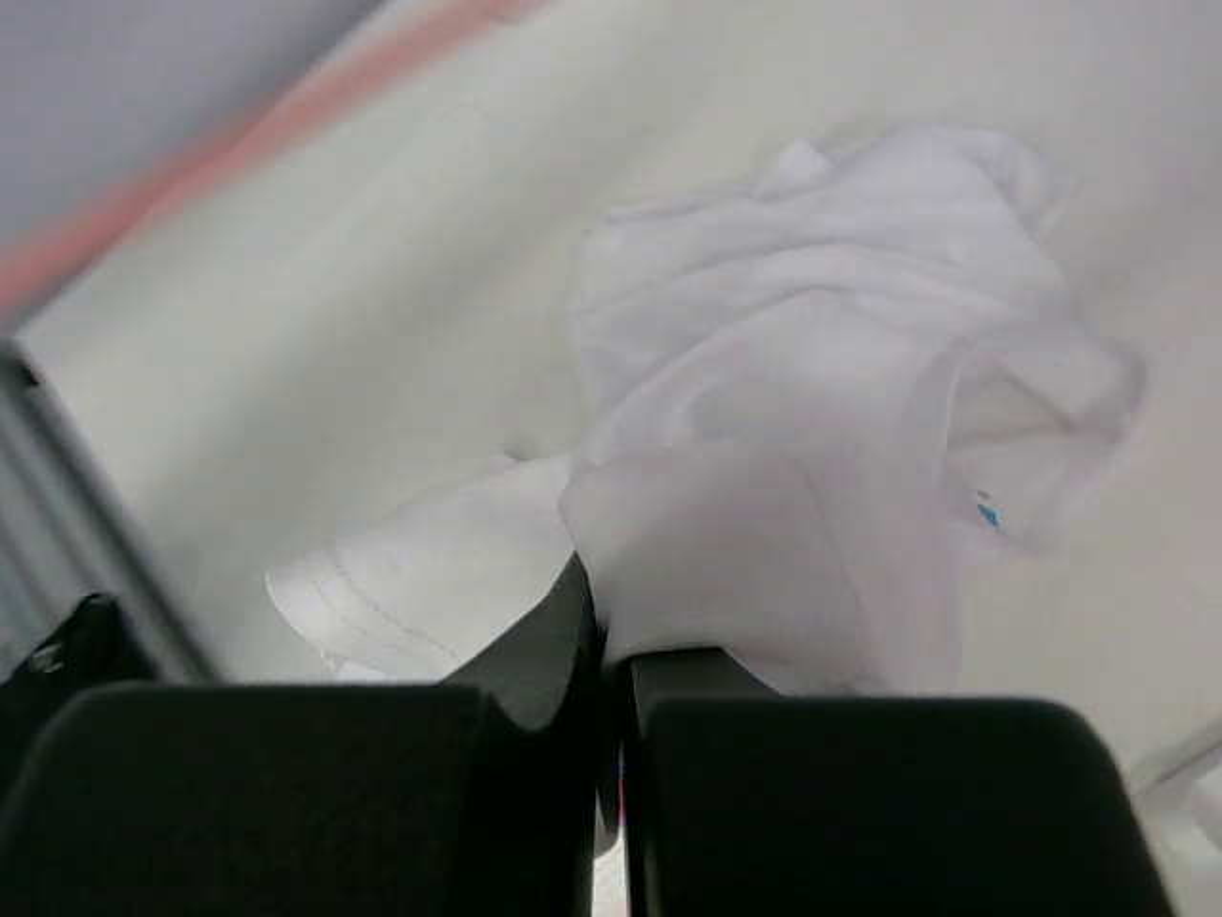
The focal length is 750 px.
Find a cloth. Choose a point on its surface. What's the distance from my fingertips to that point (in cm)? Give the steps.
Where the fingertips would meet: pixel (613, 548), depth ≈ 14.9 cm
Cloth: pixel (854, 396), depth ≈ 35.6 cm
Ahead = object depth - fingertip depth = 35.6 - 14.9 = 20.7 cm
Right of the fingertips ≈ 11.3 cm
Down from the fingertips ≈ -4.9 cm
Total distance = sqrt(ahead^2 + right^2 + down^2) = sqrt(20.7^2 + 11.3^2 + (-4.9)^2) = 24.1 cm
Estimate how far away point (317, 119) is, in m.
0.483
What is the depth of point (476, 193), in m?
0.442
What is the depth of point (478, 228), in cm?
43.5
